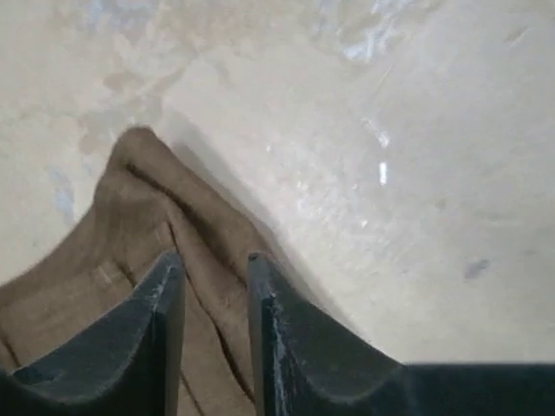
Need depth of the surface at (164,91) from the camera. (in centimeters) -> 30.3 centimeters.
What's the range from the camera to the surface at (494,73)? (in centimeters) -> It's 23.9 centimeters away.
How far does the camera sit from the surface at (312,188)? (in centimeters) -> Estimated at 26.2 centimeters.
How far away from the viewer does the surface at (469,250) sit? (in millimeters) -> About 233 millimeters.
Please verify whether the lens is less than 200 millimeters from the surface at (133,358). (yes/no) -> yes
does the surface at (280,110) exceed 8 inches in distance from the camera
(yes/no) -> yes
